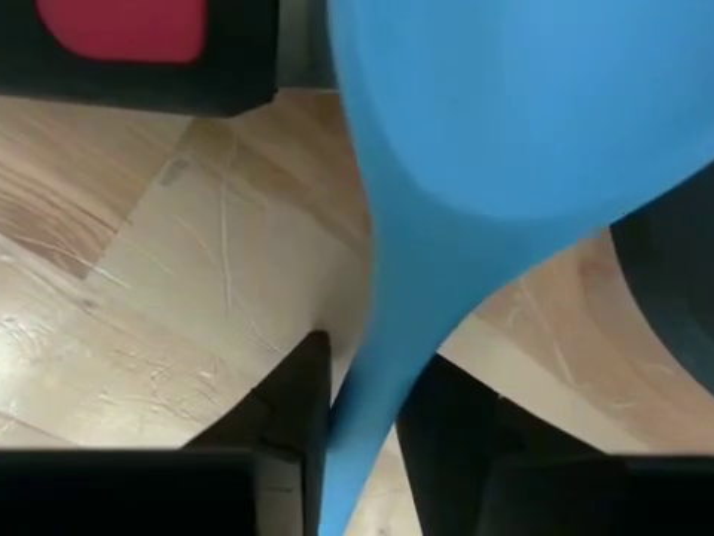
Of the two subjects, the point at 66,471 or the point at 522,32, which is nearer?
the point at 66,471

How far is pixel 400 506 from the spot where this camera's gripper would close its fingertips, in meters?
0.058

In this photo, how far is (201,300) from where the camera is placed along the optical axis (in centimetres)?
9.8

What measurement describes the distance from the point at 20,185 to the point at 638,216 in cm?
11.7

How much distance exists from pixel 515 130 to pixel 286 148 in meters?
0.038

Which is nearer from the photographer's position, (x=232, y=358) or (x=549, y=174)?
(x=549, y=174)

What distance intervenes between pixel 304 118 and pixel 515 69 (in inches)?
1.36

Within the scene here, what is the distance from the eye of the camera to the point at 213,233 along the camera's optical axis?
0.092 meters

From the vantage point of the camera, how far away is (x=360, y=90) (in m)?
0.074

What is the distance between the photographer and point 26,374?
10.1 centimetres

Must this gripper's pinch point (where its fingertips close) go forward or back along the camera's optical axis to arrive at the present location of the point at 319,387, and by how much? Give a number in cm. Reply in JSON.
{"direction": "back", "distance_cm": 3.2}

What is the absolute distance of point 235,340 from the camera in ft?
0.342

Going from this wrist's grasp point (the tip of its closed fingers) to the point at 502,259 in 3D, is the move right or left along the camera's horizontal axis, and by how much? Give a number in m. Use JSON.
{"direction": "right", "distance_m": 0.023}

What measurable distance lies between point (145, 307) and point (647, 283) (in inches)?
4.19

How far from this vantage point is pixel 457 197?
0.079m

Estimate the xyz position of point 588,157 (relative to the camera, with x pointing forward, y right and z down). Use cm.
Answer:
(8.0, 3.7, -1.8)

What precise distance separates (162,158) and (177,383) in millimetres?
52

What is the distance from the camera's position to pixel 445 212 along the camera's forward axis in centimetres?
8.0

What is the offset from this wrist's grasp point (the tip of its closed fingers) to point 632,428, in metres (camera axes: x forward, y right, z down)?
(0.025, 0.072, 0.024)

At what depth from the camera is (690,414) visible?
0.135 m

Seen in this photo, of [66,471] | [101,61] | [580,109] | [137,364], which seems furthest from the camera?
[137,364]

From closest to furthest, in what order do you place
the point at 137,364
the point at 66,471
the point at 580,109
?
the point at 66,471 < the point at 580,109 < the point at 137,364

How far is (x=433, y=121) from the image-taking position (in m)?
0.077

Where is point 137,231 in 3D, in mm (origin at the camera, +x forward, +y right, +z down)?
(89, -42, -7)

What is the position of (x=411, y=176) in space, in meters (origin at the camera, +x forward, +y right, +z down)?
(0.078, 0.008, -0.014)
